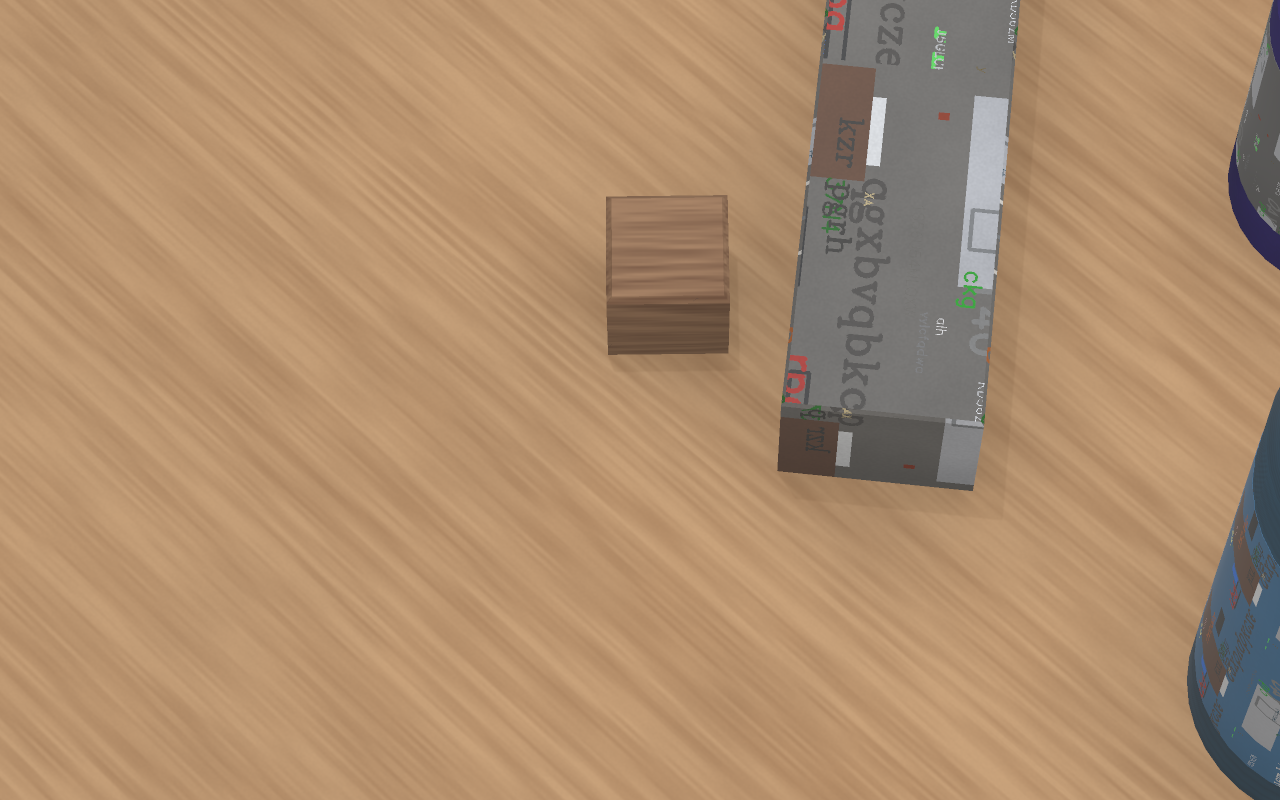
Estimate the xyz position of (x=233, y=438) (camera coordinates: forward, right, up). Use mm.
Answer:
(894, -98, -9)

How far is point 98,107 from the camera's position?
3.067ft

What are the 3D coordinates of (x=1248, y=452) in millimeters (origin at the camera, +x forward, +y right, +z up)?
(890, 146, -13)

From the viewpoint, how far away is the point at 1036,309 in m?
0.91

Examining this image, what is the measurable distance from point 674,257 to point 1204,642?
0.15m

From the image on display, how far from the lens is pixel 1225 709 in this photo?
0.83m

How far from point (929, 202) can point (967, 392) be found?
5.1 centimetres

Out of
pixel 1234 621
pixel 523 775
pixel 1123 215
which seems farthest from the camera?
pixel 1123 215

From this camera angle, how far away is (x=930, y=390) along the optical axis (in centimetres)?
85.7

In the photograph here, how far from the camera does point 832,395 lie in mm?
856

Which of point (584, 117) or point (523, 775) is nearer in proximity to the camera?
point (523, 775)

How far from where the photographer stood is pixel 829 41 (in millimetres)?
898

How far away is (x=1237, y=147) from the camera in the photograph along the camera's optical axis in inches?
35.70

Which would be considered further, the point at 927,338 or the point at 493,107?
the point at 493,107

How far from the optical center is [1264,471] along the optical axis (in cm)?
75.1

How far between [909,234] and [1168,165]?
8.7 centimetres

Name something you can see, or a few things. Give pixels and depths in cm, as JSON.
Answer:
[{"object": "block", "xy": [667, 274], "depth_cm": 87.9}]

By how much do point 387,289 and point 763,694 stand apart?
0.461 feet
